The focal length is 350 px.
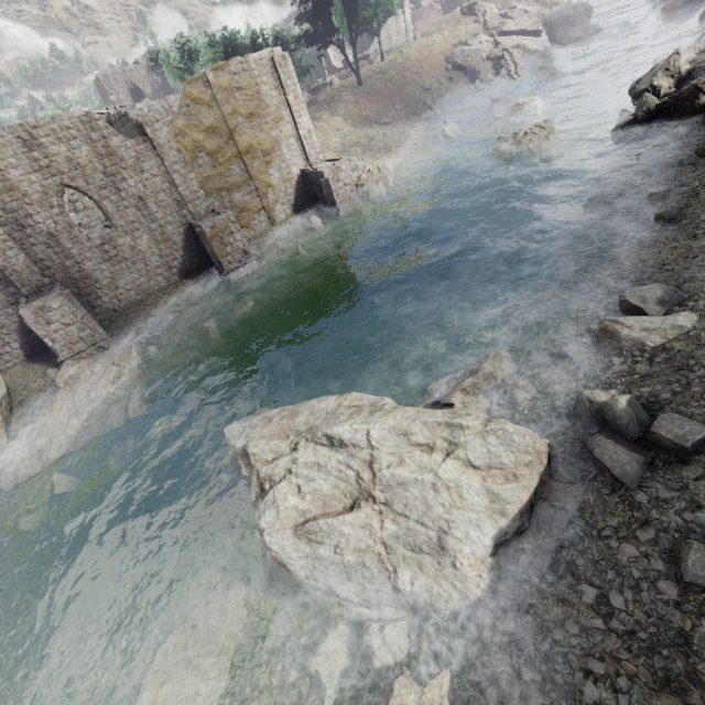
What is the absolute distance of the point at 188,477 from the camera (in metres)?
13.1

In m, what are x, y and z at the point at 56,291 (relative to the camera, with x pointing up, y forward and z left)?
(3.05, 17.59, 14.76)

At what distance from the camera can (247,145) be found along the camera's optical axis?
2334cm

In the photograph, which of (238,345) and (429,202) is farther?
(429,202)

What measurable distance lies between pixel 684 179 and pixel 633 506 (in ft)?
48.3

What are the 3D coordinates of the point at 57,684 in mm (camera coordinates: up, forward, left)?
(-8627, 9156, 7654)

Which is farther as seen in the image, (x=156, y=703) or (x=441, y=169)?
(x=441, y=169)

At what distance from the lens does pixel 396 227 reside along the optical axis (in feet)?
74.7

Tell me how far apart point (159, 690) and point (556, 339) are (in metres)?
13.7

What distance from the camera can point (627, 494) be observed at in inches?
264

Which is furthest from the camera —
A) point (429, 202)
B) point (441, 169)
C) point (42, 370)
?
point (441, 169)

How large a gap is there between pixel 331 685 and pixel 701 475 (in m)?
7.99

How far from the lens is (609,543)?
6270 millimetres

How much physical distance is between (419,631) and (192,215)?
80.3 ft

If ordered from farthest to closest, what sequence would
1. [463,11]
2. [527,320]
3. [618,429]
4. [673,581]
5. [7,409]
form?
1. [463,11]
2. [7,409]
3. [527,320]
4. [618,429]
5. [673,581]

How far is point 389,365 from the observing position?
14188 mm

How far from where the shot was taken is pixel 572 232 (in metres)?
15.4

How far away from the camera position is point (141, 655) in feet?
29.8

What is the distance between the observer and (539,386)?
32.3 feet

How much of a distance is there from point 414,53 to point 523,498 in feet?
188

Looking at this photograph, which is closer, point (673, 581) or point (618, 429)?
point (673, 581)

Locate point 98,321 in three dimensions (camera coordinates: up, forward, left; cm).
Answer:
(191, 2141, 1542)

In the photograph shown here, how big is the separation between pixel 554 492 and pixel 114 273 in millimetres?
24470
